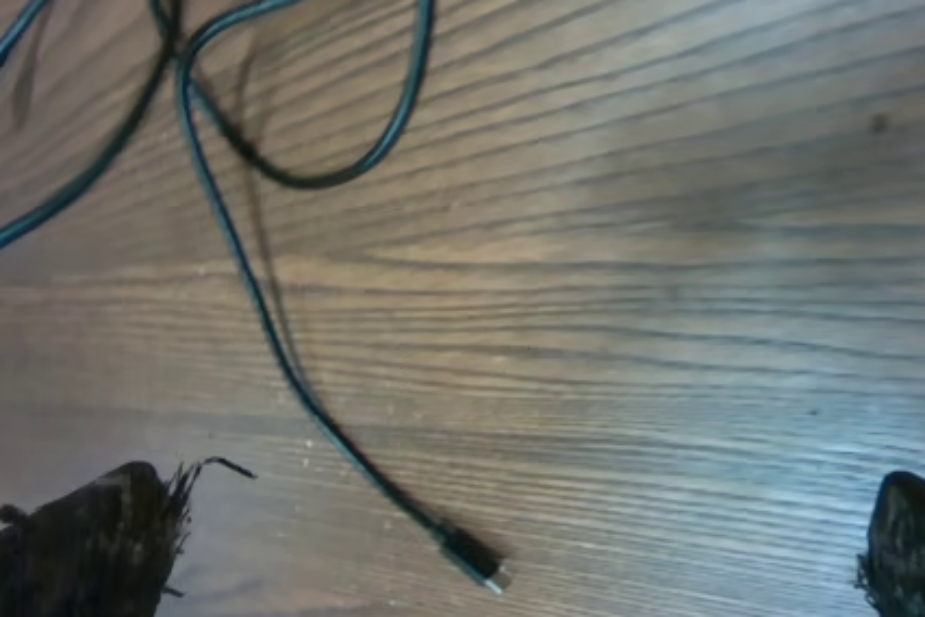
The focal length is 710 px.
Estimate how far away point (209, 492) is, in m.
0.347
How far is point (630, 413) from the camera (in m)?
0.234
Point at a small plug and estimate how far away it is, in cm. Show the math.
Location: (467, 552)
Edges: (440, 531), (507, 585)
Apparent size = √((507 - 440)² + (585 - 531)²) = 86 px
Actual size ≈ 3.4 cm
Depth = focal length × actual size / apparent size = 710 × 3.4 / 86 = 28.1 cm
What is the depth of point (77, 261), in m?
0.342
